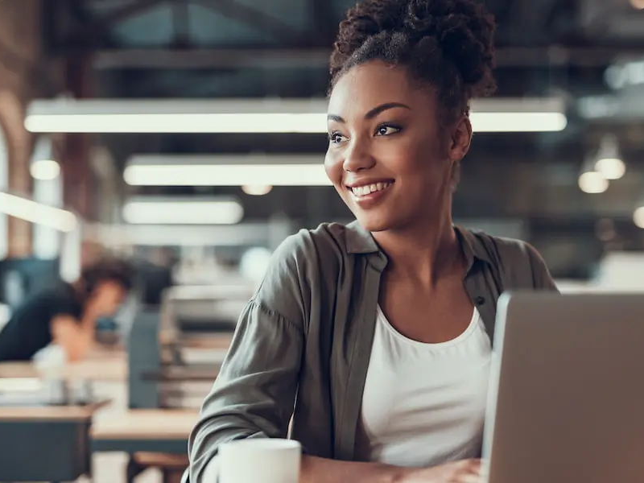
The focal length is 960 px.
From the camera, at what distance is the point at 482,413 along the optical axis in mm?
1452

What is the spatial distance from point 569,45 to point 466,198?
633 cm

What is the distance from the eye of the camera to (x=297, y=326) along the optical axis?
1432 millimetres

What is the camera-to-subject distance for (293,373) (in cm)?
141

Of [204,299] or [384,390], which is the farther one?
[204,299]

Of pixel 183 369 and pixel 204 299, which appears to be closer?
pixel 183 369

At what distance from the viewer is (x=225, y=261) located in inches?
648

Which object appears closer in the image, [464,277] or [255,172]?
[464,277]

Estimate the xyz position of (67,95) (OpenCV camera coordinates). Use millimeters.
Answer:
(-2514, -1445, 9639)

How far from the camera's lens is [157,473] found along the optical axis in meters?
5.45

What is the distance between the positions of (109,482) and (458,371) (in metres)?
4.15

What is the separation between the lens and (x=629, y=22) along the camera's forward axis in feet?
29.5

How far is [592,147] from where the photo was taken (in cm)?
1430

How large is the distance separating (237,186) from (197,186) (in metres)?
1.21

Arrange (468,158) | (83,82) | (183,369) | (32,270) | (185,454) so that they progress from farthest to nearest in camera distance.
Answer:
(468,158), (83,82), (32,270), (183,369), (185,454)

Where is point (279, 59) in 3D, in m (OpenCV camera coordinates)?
(-0.41, -1.77, 9.37)

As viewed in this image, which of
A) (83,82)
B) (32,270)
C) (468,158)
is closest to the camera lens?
(32,270)

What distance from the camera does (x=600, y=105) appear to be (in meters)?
12.9

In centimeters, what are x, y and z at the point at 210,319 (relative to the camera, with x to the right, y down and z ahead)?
(-70, 49, 607)

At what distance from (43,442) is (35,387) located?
16 centimetres

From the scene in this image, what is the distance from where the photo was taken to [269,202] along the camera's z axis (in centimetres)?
1624

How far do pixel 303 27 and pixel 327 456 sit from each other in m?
11.9

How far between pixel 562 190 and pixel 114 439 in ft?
42.4
